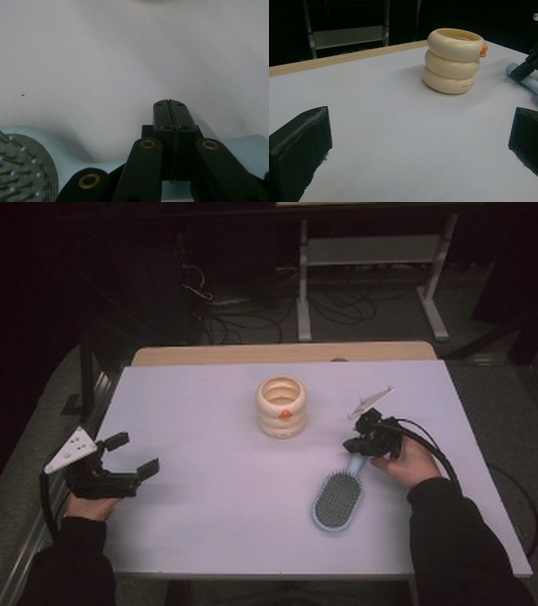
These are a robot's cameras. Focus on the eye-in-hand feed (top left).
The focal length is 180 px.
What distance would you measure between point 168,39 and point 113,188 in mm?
115

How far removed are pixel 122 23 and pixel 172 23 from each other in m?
0.041

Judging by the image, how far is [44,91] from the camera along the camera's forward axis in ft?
0.446

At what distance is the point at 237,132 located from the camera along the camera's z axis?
0.373 feet

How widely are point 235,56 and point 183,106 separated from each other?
72mm

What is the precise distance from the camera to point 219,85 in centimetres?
12.5

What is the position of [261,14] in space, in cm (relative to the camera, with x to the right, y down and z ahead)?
(10.4, -7.1, 14.1)

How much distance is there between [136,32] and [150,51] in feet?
0.068

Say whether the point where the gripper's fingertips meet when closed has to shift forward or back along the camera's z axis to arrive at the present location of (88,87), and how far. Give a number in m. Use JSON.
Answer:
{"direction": "forward", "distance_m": 0.022}

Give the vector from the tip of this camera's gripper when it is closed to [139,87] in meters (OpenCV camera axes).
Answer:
(-0.015, -0.018, 0.019)

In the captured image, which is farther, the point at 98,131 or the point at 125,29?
the point at 125,29

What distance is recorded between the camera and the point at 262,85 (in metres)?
0.122

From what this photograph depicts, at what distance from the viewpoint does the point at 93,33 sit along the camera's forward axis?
0.148m

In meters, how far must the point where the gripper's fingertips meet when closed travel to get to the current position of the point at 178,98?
0.021

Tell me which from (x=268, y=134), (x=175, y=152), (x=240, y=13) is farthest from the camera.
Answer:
(x=240, y=13)

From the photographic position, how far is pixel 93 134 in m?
0.123

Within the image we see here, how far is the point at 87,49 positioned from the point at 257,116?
0.132 meters

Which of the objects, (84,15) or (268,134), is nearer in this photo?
(268,134)

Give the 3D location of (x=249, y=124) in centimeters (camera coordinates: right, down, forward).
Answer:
(7.6, 1.6, 11.5)

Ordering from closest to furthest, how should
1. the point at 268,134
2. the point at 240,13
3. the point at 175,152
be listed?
the point at 175,152
the point at 268,134
the point at 240,13

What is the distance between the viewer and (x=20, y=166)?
90 mm

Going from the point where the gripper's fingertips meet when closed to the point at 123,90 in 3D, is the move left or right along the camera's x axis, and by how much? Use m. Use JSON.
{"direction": "left", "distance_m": 0.026}

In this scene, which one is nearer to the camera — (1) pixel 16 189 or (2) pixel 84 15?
(1) pixel 16 189

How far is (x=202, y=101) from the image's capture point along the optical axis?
12.3cm

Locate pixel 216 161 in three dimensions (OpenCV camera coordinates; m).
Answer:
(0.027, 0.020, 0.058)

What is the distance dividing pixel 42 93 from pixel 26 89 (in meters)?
0.013

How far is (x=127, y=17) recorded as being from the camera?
150mm
